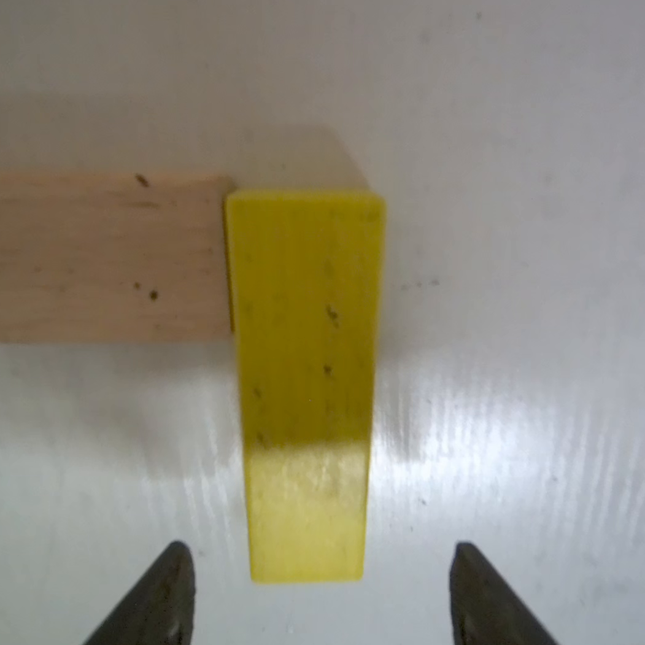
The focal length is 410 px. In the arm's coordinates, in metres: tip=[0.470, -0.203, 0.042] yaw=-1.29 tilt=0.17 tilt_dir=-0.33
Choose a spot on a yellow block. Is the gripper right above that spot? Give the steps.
Yellow block: at (302, 237)
Where the gripper would land: (319, 547)
Gap right in the image ≈ -0.003 m
Gap up in the image ≈ 0.070 m
Image right, in the arm's axes = (cos(yaw), sin(yaw)) = (cos(-1.29), sin(-1.29)) = (0.277, -0.961)
Image up, in the arm's axes = (-sin(yaw), cos(yaw)) = (0.961, 0.277)
Move = gap right · image right + gap up · image up = -0.003 · (0.277, -0.961) + 0.070 · (0.961, 0.277) = (0.066, 0.022) m
New position = tip + move = (0.470, -0.203) + (0.066, 0.022) = (0.536, -0.181) m
Length of the move = √(0.066² + 0.022²) = 0.070 m
Lined up (within 0.02 m)? 0.070 ≥ 0.02, so no
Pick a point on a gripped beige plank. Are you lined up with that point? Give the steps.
Gripped beige plank: at (27, 255)
Where the gripper would land: (319, 547)
Gap right in the image ≈ -0.054 m
Gap up in the image ≈ 0.066 m
Image right, in the arm's axes = (cos(yaw), sin(yaw)) = (cos(-1.29), sin(-1.29)) = (0.277, -0.961)
Image up, in the arm's axes = (-sin(yaw), cos(yaw)) = (0.961, 0.277)
Move = gap right · image right + gap up · image up = -0.054 · (0.277, -0.961) + 0.066 · (0.961, 0.277) = (0.048, 0.070) m
New position = tip + move = (0.470, -0.203) + (0.048, 0.070) = (0.518, -0.133) m
Length of the move = √(0.048² + 0.070²) = 0.085 m
Lined up (within 0.02 m)? 0.085 ≥ 0.02, so no
